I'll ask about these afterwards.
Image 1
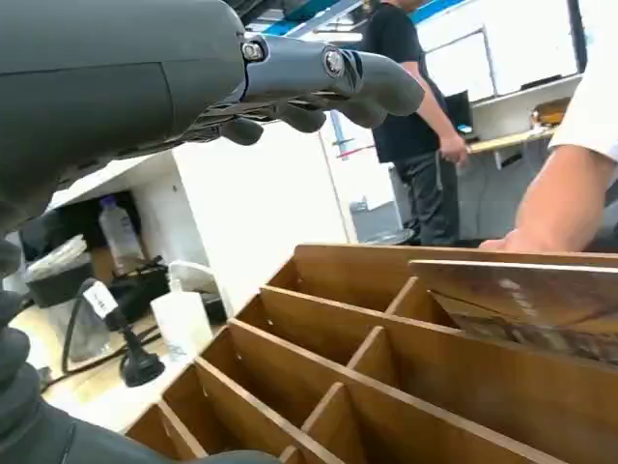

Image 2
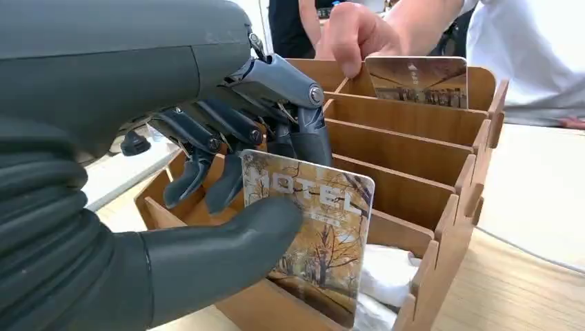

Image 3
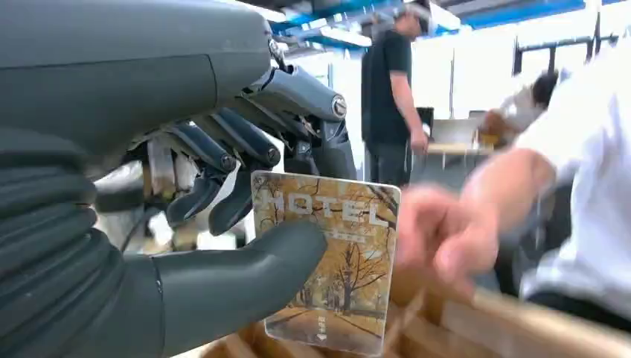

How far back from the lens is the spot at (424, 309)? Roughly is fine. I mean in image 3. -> 8 inches, roughly.
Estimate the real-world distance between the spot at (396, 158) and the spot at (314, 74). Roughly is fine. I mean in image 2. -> Just about 4 inches.
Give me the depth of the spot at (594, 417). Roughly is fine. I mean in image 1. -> I'd estimate 4 inches.
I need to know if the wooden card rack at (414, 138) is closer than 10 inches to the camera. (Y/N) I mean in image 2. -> Y
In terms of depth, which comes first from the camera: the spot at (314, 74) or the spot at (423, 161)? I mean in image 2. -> Pretty sure it's the spot at (423, 161).
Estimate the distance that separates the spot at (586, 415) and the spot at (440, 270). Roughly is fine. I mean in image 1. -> Estimated: 2 inches.
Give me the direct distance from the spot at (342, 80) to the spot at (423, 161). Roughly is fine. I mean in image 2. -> Estimated: 4 inches.
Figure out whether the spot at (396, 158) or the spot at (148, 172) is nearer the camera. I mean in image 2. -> The spot at (396, 158) is the nearer one.
